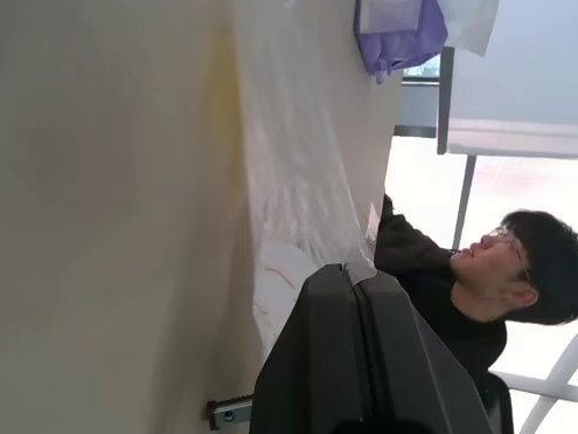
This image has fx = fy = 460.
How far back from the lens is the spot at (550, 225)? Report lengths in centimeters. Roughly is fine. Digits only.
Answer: 85
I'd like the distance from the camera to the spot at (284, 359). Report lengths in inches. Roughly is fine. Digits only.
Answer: 3
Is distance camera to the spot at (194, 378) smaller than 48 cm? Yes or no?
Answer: yes
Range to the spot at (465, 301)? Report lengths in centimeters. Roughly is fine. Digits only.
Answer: 89
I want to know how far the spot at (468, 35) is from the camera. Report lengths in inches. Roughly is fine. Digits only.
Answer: 19
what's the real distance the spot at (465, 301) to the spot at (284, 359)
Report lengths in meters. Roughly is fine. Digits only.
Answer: 0.90
